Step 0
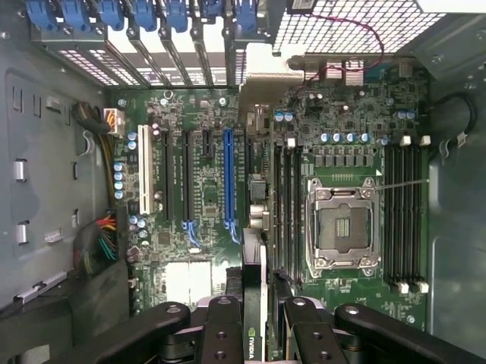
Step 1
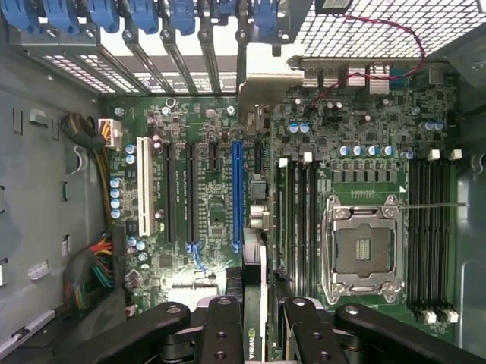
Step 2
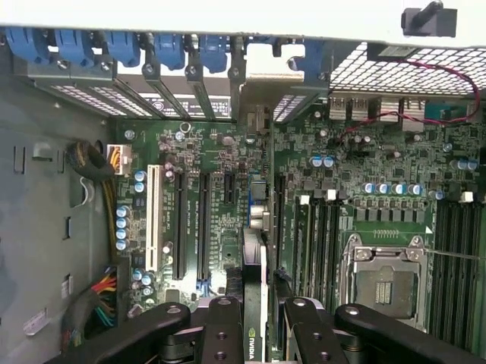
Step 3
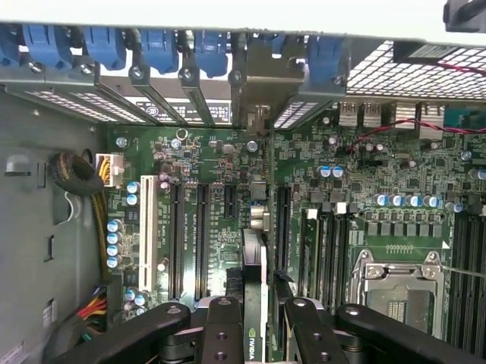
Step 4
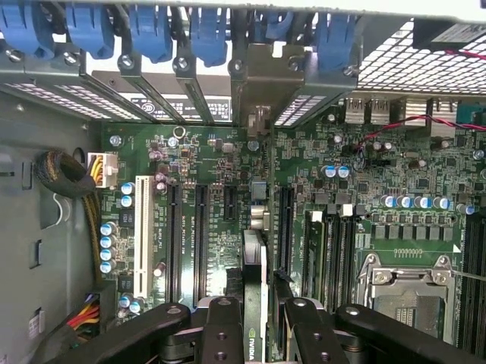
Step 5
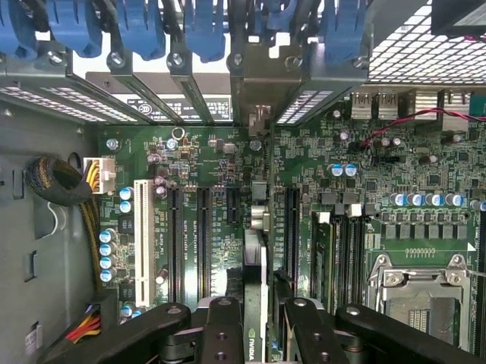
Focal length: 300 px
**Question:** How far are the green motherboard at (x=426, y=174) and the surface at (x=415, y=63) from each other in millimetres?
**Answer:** 100

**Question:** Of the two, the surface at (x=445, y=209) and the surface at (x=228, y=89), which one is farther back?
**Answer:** surface at (x=445, y=209)

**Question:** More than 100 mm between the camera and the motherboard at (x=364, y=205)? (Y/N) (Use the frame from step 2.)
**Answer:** Y

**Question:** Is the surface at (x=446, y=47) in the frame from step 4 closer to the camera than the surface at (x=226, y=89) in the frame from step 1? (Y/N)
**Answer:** Y

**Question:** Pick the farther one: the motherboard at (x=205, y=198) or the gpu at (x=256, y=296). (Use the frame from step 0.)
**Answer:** motherboard

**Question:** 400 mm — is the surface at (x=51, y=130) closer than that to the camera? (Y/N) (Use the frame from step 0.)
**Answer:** Y

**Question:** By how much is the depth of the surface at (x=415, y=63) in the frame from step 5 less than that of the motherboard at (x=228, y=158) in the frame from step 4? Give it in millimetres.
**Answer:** 77

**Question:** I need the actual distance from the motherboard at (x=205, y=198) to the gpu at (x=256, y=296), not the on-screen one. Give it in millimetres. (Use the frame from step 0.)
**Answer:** 182

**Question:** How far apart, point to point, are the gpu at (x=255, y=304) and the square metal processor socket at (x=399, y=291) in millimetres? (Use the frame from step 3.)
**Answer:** 164

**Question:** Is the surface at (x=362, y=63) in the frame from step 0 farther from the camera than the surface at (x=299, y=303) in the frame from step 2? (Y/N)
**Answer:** Y

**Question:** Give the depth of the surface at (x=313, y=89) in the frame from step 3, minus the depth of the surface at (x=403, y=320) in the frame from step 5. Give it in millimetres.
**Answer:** -92

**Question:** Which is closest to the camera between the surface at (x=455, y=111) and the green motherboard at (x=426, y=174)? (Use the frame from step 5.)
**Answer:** surface at (x=455, y=111)

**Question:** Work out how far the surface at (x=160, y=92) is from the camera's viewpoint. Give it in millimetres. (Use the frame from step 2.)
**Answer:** 167

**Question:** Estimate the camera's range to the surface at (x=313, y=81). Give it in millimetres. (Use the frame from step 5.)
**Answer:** 105

